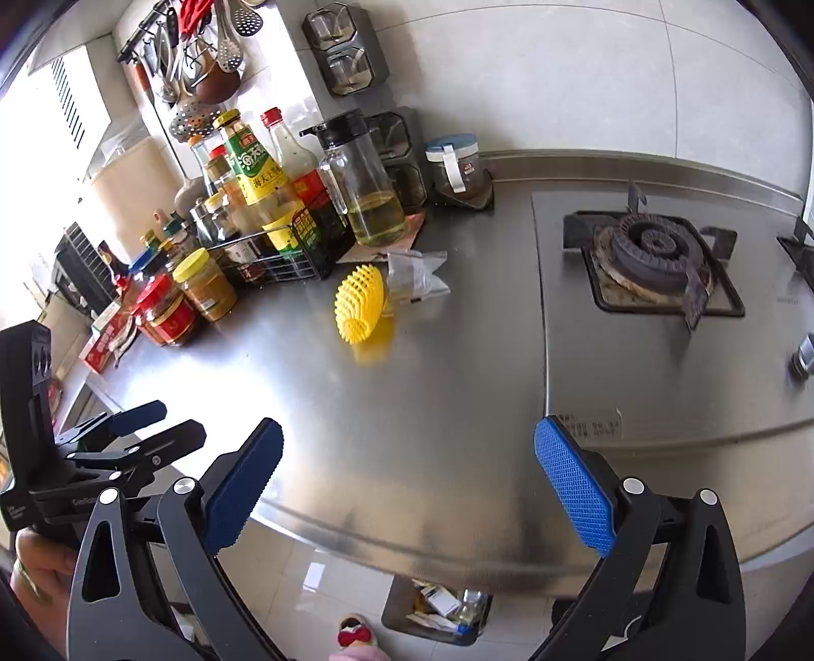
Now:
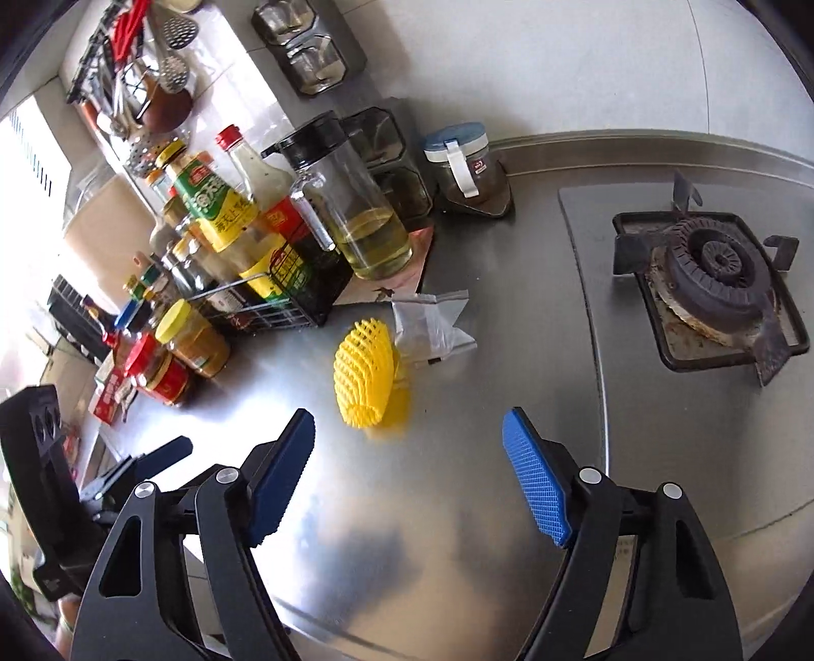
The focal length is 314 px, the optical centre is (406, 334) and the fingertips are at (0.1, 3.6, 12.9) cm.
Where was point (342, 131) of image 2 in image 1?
[365, 126]
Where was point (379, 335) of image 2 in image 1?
[375, 276]
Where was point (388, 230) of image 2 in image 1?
[390, 211]
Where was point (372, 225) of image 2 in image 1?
[377, 202]
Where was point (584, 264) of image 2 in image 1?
[542, 243]
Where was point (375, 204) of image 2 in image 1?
[382, 187]
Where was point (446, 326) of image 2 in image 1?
[427, 272]
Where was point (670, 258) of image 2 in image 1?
[613, 240]
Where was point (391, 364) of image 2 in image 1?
[381, 298]
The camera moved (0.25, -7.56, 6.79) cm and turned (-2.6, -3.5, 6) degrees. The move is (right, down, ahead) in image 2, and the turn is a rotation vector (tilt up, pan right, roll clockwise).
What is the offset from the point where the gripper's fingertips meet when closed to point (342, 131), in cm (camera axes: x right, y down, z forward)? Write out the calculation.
In image 1: (365, 126)
Lens distortion: too large to triangulate
Depth by eye ≈ 25.2 cm
Right of the camera ≈ -6.1 cm
Down from the camera ≈ -19.5 cm
From the fingertips = (right, down, depth) - fingertips = (-6.1, -19.5, 25.2) - (0.1, 3.6, 12.9) = (-6.2, -23.1, 12.3) cm
Between the fingers? no
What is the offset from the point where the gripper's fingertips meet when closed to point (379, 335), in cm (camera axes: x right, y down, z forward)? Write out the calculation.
In image 1: (375, 276)
Lens distortion: small
Corrected for the turn = (375, 276) rotated by (2.6, 3.5, -6) degrees = (387, 264)
Shift in y = 264 - 335 = -71 px
Pixels from centre = 264 - 334 = -70 px
Depth = (focal length × move down - pixels from centre × move ahead) / shift = (314 × (-7.56) - (-70) × 6.79) / (-71) = (-2373.84 - (-475.3)) / (-71) = -1898.54 / (-71) = 26.7 cm
Right of the camera = (x - centre x) × depth / focal length = (379 - 406) × 26.7 / 314 = -2.3 cm
Down from the camera = (y - centre y) × depth / focal length = (335 - 334) × 26.7 / 314 = 0.1 cm
From the fingertips = (right, down, depth) - fingertips = (-2.3, 0.1, 26.7) - (0.1, 3.6, 12.9) = (-2.4, -3.5, 13.8) cm
Between the fingers? no
